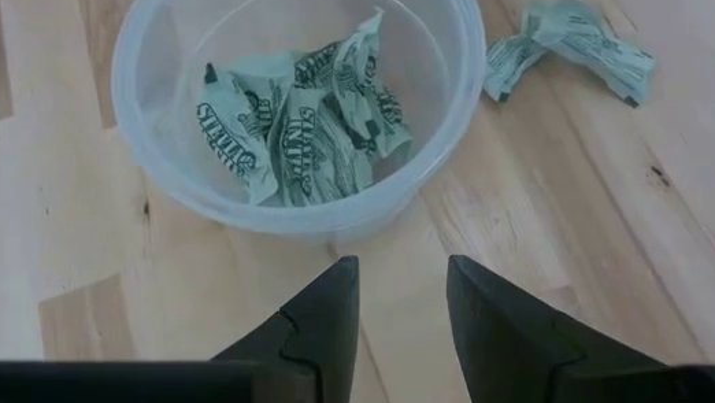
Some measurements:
**What distance separates the cup seen at [333, 218] from the spot at [696, 65] in centimetres? A rough figure will do.**
roughly 20 cm

**What distance separates the spot at [122, 55] from the spot at [173, 95] in centimetres? A rough figure will do.**
roughly 2 cm

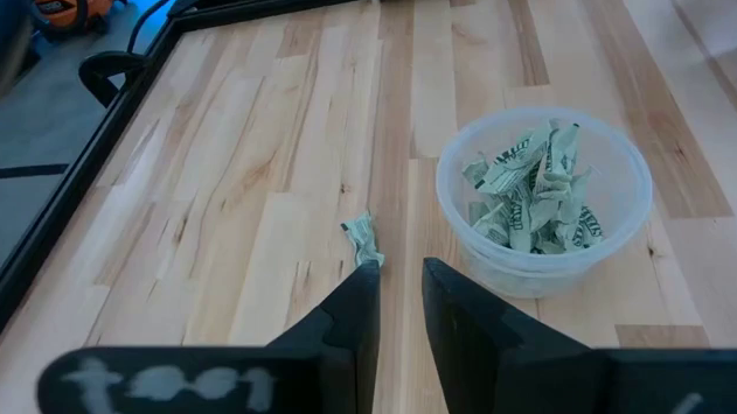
**What distance separates the spot at [611, 224] from the loose sachet seen at [363, 237] in centimetres? A rough figure will do.**
roughly 17 cm

**What distance separates the spot at [577, 50] from the spot at [379, 30] in centimetres? A rough figure will do.**
roughly 23 cm

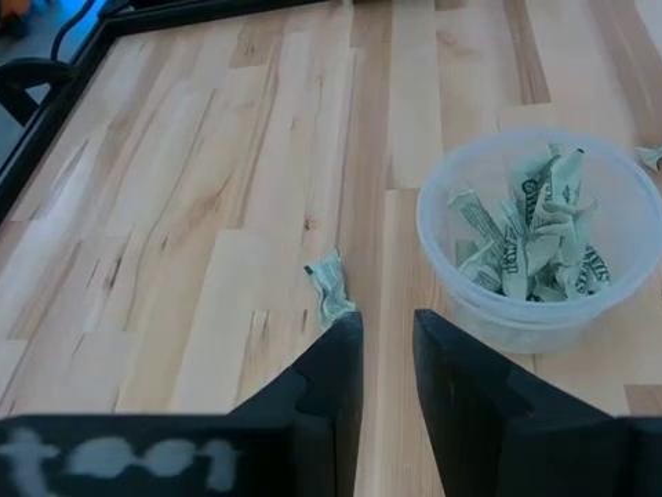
**What distance separates the spot at [382, 275] from the spot at [156, 232] in centimetres? A rough figure will do.**
roughly 19 cm

**What distance separates the cup seen at [541, 235] from the spot at [324, 271] in centimetres? A rough figure will do.**
roughly 14 cm

